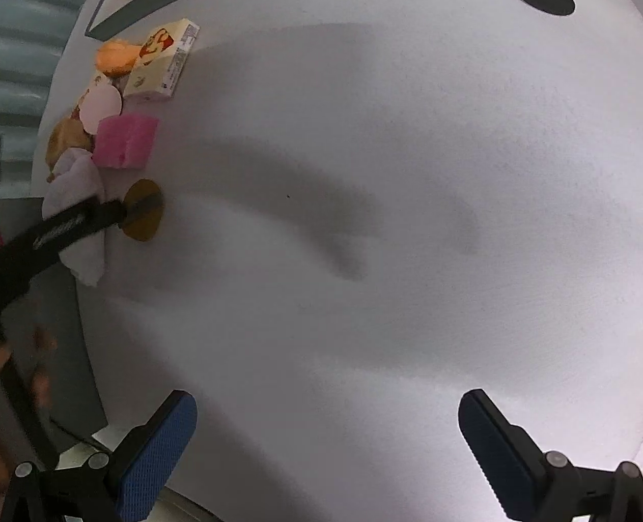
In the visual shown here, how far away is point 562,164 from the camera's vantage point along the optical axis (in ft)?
0.445

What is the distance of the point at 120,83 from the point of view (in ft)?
0.763

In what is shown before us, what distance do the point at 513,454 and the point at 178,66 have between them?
311 mm

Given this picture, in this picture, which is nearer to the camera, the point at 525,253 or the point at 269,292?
the point at 525,253

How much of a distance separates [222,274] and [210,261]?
14mm

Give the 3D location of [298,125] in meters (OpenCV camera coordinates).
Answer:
(-0.015, -0.085, 0.186)

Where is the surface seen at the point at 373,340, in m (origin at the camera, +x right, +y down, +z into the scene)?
(0.030, 0.045, 0.175)

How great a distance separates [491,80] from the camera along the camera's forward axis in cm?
14.6

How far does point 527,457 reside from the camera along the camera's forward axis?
0.057 m

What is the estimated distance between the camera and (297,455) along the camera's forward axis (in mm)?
195

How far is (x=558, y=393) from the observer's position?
0.138 meters

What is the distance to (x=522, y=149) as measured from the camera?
144 millimetres

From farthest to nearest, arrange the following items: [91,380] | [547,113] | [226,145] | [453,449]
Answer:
[91,380] > [226,145] > [453,449] > [547,113]

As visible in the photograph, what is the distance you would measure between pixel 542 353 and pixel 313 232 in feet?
0.501

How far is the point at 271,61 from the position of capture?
0.626ft

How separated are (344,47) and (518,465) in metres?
0.229

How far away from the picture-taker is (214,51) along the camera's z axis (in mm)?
207

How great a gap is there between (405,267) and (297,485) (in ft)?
0.593

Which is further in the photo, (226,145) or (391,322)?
(226,145)

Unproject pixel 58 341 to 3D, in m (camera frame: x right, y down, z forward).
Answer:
(-0.279, 0.072, 0.240)

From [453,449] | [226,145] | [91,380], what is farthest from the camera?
[91,380]

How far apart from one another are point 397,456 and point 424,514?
0.061m

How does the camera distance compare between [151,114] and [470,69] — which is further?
[151,114]
